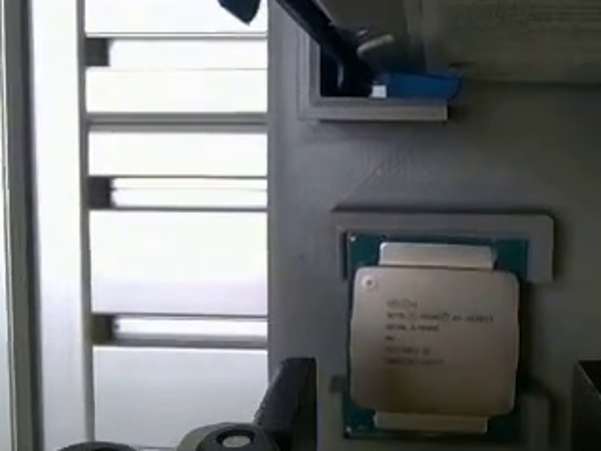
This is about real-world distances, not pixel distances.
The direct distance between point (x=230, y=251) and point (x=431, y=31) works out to 12.1 centimetres.
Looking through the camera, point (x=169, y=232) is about 21.9 centimetres away.
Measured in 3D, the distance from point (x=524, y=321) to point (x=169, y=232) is 10.2 centimetres.
